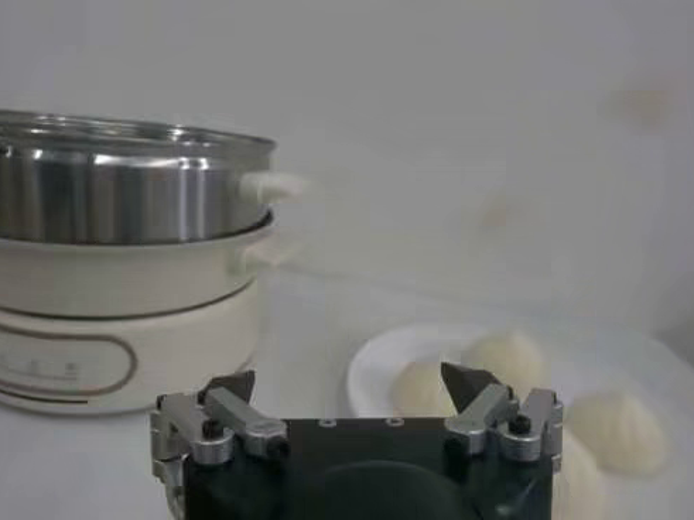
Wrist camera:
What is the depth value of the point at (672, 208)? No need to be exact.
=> The distance between the lens and the point at (672, 208) is 66 centimeters.
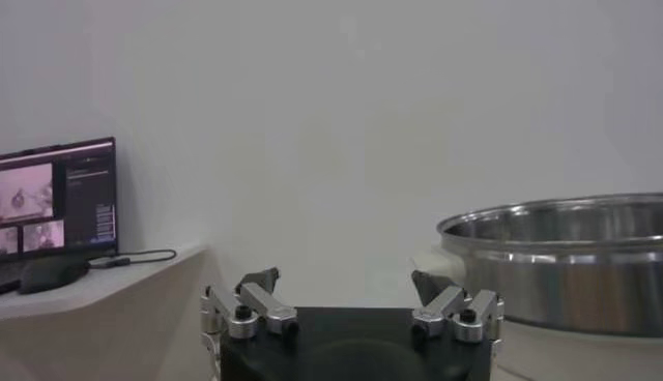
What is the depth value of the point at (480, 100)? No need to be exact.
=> The distance between the lens and the point at (480, 100) is 68 centimeters.
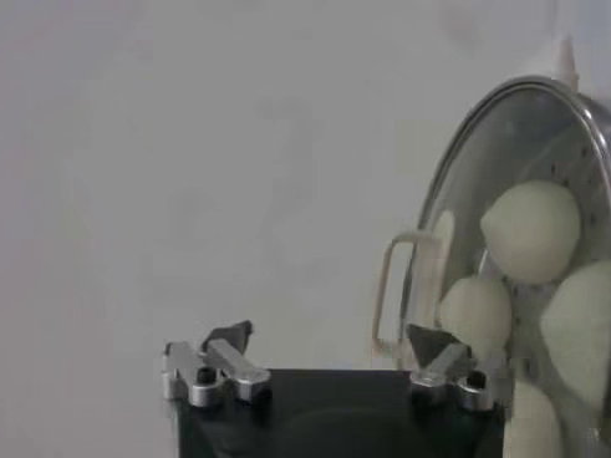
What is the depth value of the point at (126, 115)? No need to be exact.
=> The distance between the lens and the point at (126, 115) is 61 centimeters.
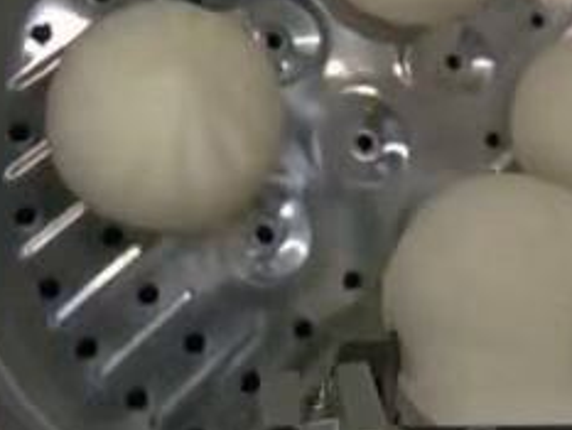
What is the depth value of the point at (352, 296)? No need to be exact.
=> The distance between the lens and the point at (352, 296) is 30 centimeters.
